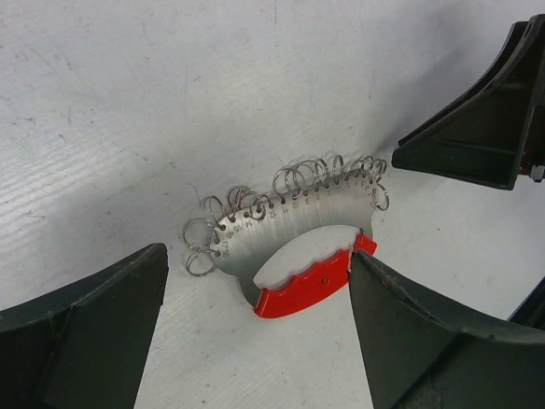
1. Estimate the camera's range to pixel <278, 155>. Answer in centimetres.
27.1
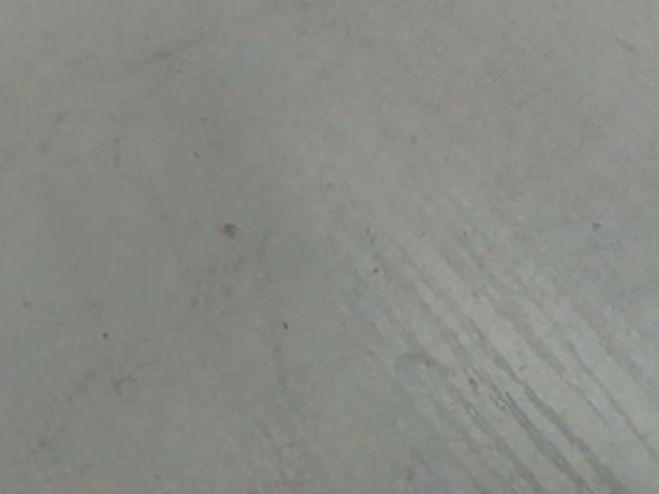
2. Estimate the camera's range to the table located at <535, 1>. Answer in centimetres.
17.2
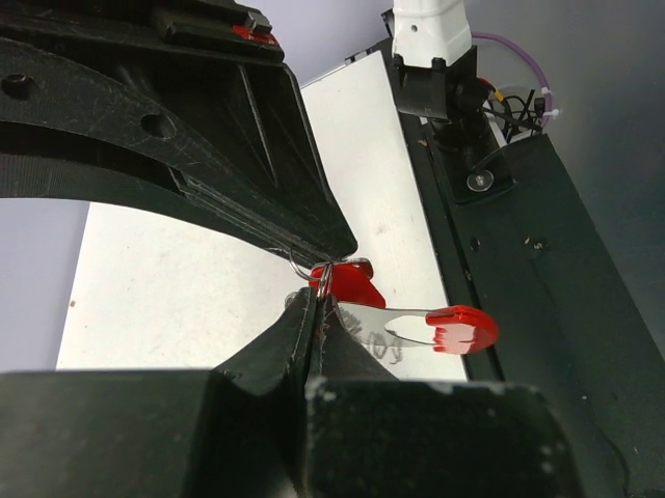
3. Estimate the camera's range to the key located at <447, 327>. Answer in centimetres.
17.5
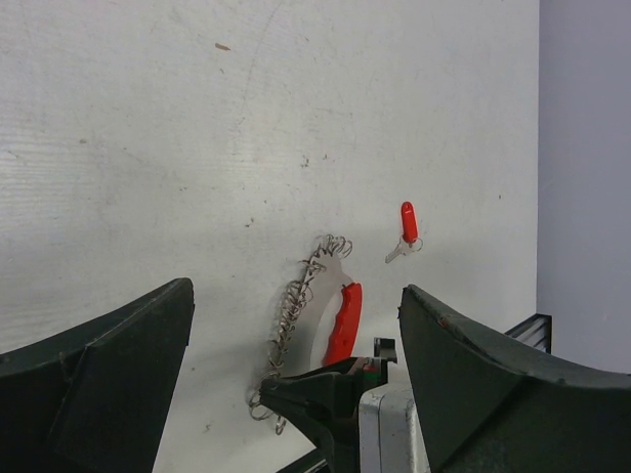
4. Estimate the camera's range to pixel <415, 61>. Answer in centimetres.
47.3
